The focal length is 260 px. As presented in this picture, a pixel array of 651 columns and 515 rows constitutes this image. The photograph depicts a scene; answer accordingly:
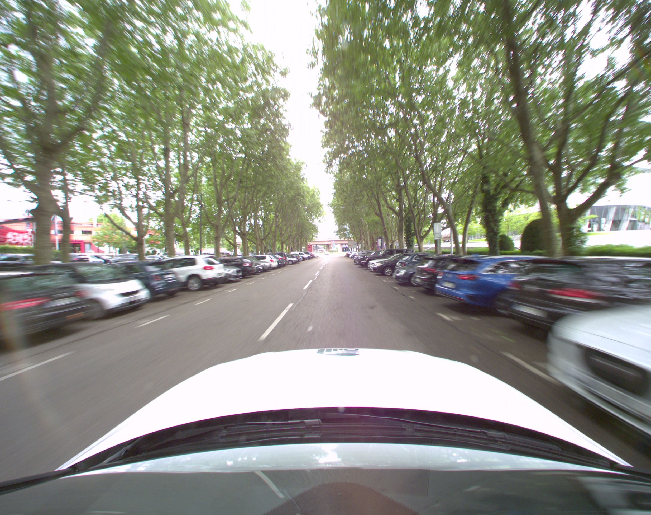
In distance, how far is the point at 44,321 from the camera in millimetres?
5097

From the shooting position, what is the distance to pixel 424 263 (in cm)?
928

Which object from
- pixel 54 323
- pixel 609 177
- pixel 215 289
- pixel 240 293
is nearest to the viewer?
pixel 54 323

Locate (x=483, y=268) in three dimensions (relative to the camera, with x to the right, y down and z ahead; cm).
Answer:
(390, 26, 616)

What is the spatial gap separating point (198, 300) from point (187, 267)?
11.3ft

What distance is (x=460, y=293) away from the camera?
242 inches

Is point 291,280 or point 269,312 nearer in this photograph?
point 269,312

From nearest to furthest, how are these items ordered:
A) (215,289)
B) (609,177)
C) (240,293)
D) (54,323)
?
(54,323)
(240,293)
(215,289)
(609,177)

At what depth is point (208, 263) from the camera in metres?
12.2

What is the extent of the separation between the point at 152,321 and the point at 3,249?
39.9 meters

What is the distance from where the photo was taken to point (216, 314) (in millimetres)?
6919

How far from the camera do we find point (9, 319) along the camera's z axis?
15.6 ft

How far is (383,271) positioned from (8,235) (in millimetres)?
46177

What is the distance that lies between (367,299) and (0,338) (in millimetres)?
7908

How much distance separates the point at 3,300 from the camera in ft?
15.7

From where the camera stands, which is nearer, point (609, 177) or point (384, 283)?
point (384, 283)

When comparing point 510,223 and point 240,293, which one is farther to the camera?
point 510,223

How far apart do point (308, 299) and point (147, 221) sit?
24538mm

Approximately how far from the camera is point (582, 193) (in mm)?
21572

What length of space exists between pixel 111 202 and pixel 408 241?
4496 cm

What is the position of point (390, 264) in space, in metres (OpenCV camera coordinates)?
(4.14, 0.45, 16.03)

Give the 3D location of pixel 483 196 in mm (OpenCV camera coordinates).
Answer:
(15091, -5757, 23680)

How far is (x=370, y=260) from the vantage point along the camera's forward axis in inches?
847
